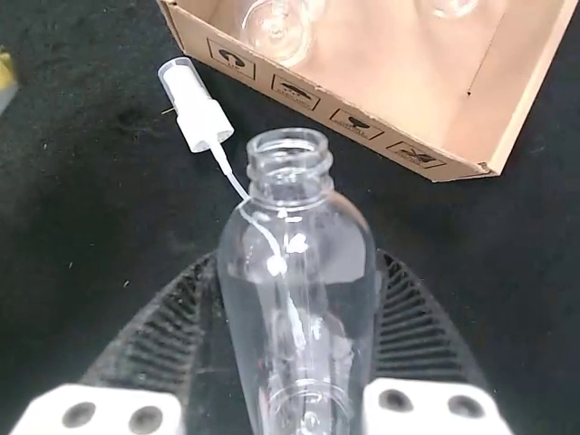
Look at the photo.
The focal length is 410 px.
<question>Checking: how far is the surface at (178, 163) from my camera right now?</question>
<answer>216 mm</answer>
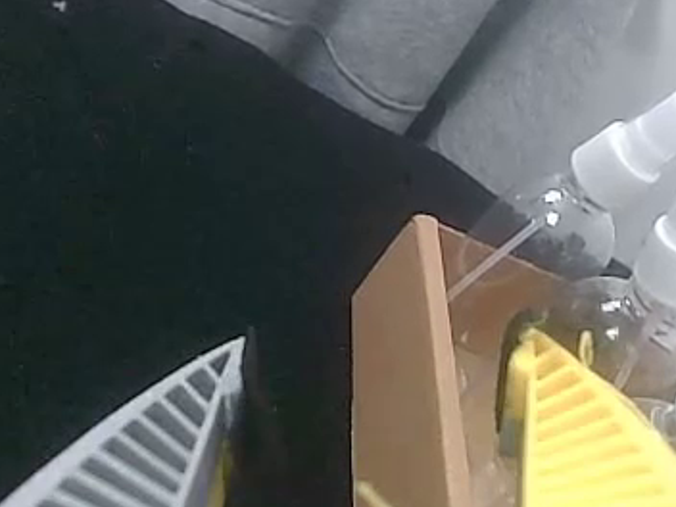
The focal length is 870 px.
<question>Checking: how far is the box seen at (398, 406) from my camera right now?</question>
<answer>275 mm</answer>
